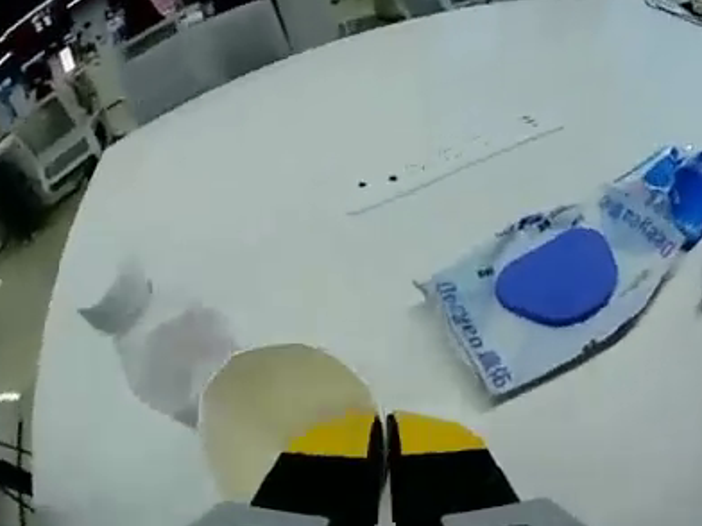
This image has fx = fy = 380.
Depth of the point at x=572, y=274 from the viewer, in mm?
256 millimetres
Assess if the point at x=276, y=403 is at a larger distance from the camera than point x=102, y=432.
no
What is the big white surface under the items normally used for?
It is a table, used for putting things on and working at.
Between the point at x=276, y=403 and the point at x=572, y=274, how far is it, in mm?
238 millimetres
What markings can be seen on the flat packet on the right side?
It has blue printed lettering along its edges on a pale background.
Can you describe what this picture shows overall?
A gripper with yellow and black fingertips is over a large white table in what looks like an indoor workspace. On the table are a pale rounded object, a crumpled whitish piece of material, and a printed packet with a blue shape on it. Office-like furniture and clutter are visible in the background at the upper left.
